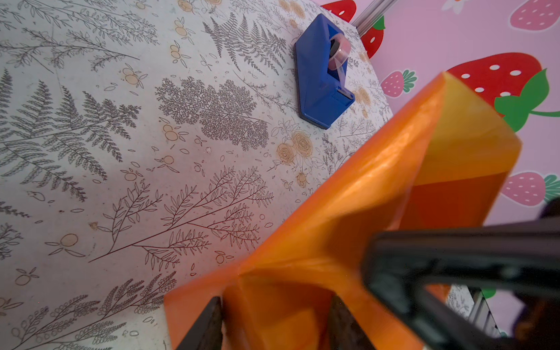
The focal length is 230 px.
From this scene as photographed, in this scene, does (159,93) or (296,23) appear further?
(296,23)

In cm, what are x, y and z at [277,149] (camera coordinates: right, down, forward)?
(-0.4, -3.0, 29.8)

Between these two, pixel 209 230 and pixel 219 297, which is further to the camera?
pixel 209 230

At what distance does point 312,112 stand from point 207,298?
289mm

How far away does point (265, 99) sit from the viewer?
0.318 metres

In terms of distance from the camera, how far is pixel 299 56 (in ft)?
1.267

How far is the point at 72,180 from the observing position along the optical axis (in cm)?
16.2

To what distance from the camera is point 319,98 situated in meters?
0.325

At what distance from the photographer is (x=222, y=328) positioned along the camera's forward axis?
0.090 metres

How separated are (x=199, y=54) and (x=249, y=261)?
0.265m

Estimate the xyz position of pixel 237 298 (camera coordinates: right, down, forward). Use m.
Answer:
(-0.016, 0.043, 0.083)

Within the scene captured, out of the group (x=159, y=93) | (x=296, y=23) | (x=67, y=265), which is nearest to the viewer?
(x=67, y=265)

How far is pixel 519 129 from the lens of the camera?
47.7cm

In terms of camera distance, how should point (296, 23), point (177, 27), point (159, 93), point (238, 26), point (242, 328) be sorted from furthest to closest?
point (296, 23) > point (238, 26) > point (177, 27) > point (159, 93) > point (242, 328)

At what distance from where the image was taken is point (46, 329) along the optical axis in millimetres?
131

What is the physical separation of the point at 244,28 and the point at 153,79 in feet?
0.597

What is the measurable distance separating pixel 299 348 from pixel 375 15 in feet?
2.632

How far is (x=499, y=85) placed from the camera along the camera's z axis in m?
0.496

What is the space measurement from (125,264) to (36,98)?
0.436 ft

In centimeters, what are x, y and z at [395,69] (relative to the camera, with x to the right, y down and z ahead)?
(32.5, -27.6, 64.8)

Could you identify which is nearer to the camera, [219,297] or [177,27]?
[219,297]

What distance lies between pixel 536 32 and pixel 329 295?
66.8 cm

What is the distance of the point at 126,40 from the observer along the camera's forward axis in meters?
0.224
